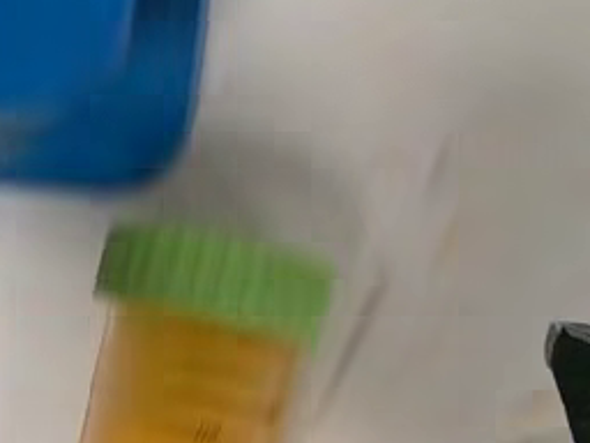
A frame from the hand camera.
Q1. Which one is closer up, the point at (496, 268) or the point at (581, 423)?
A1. the point at (581, 423)

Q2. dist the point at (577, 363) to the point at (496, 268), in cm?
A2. 6.5 centimeters

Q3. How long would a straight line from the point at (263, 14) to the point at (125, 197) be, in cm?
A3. 4.3 centimeters

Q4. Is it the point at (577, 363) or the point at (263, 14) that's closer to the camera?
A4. the point at (577, 363)

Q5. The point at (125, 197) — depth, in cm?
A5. 16.7 centimeters

